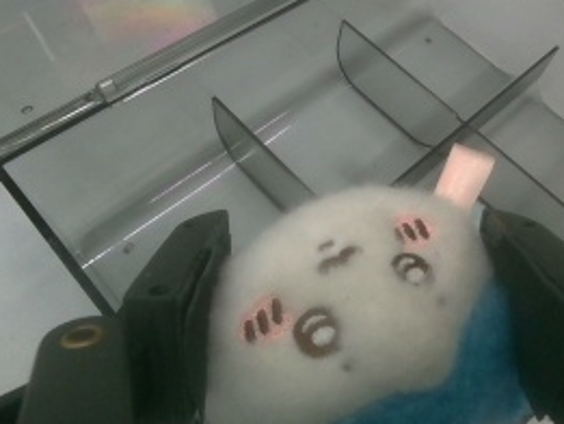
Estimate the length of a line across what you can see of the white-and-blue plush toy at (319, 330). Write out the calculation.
True size ≈ 4.9 cm
Endpoints: (210, 330), (506, 330)
Apparent size = 506 − 210 = 296 px
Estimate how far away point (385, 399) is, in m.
0.066
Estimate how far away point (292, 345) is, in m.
0.067
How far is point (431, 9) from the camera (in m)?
0.210
